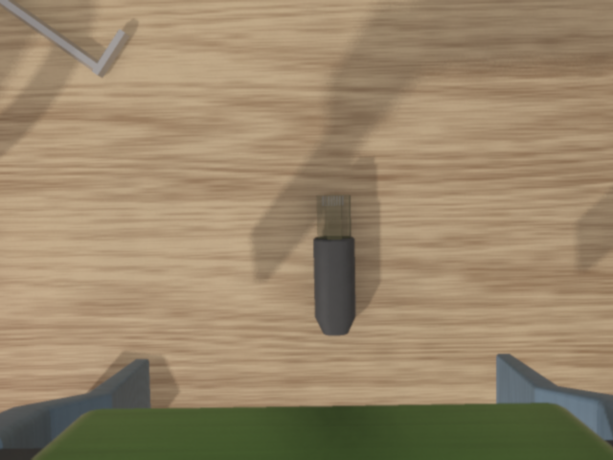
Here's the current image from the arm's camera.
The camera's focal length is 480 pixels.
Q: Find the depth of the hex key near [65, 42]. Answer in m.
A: Somewhere near 0.164m.
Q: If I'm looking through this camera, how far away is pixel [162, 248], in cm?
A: 17.5cm from the camera.
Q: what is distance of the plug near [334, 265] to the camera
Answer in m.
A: The plug near [334, 265] sits about 0.163m away.
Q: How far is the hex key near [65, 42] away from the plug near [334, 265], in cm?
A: The distance is about 11.8cm.
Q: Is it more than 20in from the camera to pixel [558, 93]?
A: No
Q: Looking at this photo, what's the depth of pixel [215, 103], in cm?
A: I'd estimate 16.9cm.
